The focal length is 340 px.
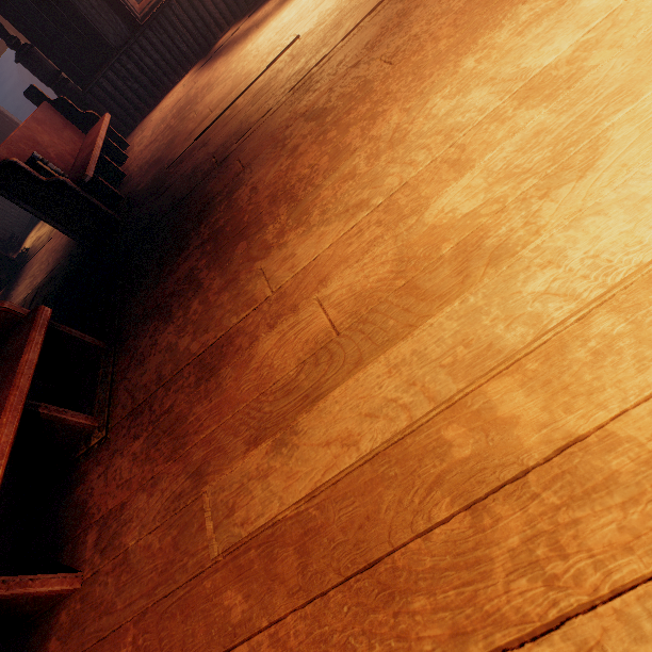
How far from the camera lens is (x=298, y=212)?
6.41ft

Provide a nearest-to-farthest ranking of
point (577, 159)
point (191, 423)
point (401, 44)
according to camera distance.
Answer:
point (577, 159) → point (191, 423) → point (401, 44)

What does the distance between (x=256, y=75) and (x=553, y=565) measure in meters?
4.52

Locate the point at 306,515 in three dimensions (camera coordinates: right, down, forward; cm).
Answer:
(-6, 60, 109)

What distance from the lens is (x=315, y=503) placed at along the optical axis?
42.8 inches

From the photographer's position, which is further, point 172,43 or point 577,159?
point 172,43

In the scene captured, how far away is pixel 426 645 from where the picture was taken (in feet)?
2.59

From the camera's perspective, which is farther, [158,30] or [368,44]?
[158,30]

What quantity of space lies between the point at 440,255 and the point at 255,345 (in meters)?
0.91

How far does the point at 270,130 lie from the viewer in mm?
2772

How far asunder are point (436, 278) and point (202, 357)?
1228 millimetres

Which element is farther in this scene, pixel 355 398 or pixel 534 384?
pixel 355 398

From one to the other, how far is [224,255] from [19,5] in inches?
254

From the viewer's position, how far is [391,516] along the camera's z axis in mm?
955

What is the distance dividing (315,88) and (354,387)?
2552 mm

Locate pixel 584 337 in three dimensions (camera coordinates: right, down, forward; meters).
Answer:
(0.69, 0.03, 0.91)

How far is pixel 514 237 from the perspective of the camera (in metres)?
1.16

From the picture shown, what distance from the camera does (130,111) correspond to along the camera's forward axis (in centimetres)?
624

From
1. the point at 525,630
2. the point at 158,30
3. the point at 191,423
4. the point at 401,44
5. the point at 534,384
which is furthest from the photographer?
the point at 158,30

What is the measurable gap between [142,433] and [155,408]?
0.13 m

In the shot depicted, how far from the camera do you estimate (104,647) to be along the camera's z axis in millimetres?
1258

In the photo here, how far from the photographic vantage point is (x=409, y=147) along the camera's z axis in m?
1.69

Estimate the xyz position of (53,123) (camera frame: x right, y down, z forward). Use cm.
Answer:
(-387, -288, 480)
